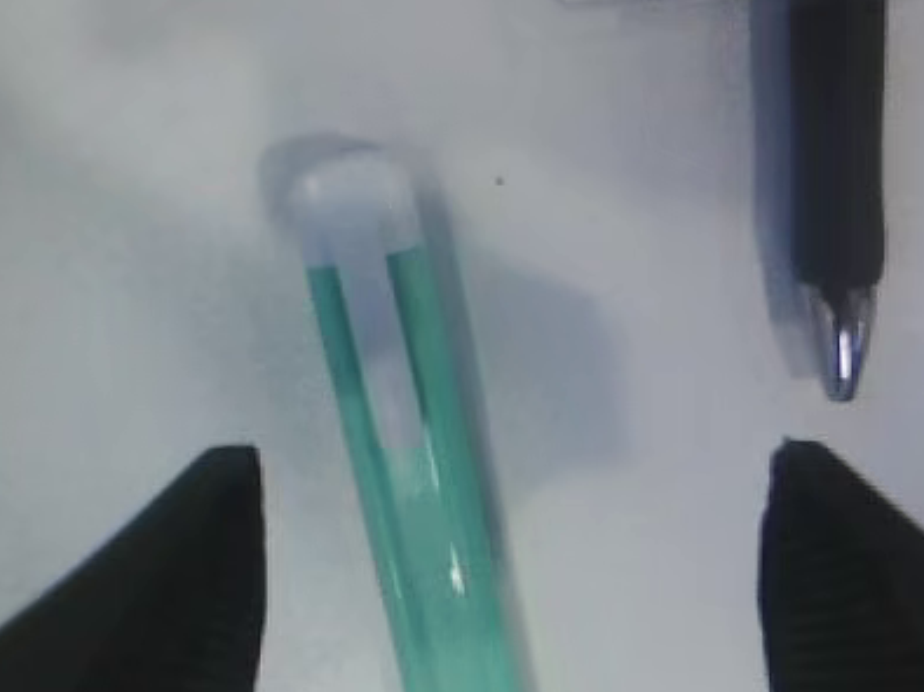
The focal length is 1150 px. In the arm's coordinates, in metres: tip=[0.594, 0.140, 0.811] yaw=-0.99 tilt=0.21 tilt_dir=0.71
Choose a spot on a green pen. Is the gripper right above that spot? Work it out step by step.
Green pen: at (352, 207)
Spot straight below the gripper: (515, 420)
Offset right in the image ≈ -0.021 m
Offset up in the image ≈ 0.030 m
Image right, in the arm's axes = (cos(yaw), sin(yaw)) = (cos(-0.99), sin(-0.99)) = (0.549, -0.836)
Image up, in the arm's axes = (-sin(yaw), cos(yaw)) = (0.836, 0.549)
Move = offset right · image right + offset up · image up = -0.021 · (0.549, -0.836) + 0.030 · (0.836, 0.549) = (0.014, 0.034) m
New position = tip + move = (0.594, 0.140) + (0.014, 0.034) = (0.608, 0.174) m
Length of the move = √(0.014² + 0.034²) = 0.037 m
Lined up (within 0.02 m)? 0.037 ≥ 0.02, so no
